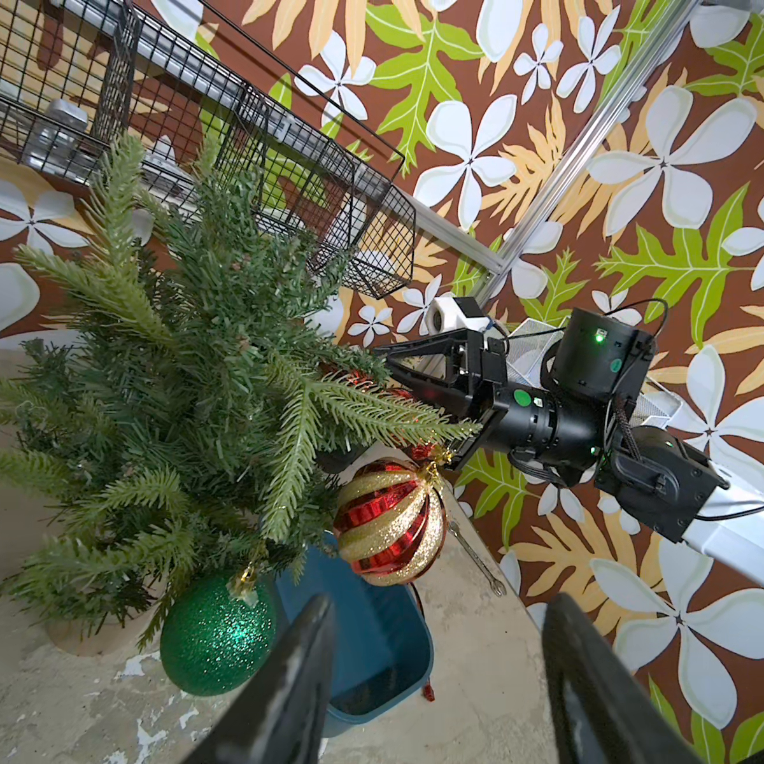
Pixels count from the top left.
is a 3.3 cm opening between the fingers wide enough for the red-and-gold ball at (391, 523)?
Nope

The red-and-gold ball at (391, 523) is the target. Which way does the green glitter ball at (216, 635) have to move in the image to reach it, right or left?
Right

